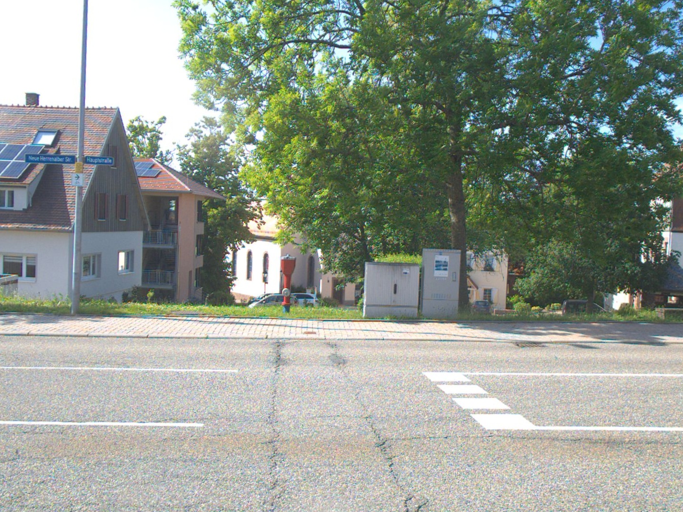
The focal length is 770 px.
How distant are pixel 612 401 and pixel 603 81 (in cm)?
877

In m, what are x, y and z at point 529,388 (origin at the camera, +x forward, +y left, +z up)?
(8.99, -2.19, -1.46)

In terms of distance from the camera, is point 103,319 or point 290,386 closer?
point 290,386

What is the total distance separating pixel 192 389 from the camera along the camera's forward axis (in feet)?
28.0

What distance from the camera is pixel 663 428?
7.08m

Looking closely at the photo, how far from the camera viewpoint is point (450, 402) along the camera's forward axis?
7.98m

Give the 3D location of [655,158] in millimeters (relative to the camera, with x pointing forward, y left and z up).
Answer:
(18366, -7451, 2197)

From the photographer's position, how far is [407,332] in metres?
14.1

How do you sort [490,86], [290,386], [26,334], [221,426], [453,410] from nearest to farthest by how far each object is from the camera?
[221,426] → [453,410] → [290,386] → [26,334] → [490,86]

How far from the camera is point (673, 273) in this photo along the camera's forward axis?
51136 millimetres

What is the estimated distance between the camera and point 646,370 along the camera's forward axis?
1050cm

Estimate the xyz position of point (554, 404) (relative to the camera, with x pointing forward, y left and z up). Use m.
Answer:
(8.05, -2.21, -1.48)

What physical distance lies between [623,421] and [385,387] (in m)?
2.70

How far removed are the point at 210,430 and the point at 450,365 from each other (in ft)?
15.8

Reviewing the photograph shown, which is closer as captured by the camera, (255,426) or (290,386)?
(255,426)

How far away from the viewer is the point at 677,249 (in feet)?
190

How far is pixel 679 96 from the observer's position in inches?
721

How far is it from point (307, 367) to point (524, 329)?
6.17 meters

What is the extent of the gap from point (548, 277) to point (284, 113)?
38.7m

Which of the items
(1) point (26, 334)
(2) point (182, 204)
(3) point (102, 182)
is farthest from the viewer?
(2) point (182, 204)

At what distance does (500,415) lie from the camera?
7.42 metres

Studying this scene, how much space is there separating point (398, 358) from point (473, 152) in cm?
905
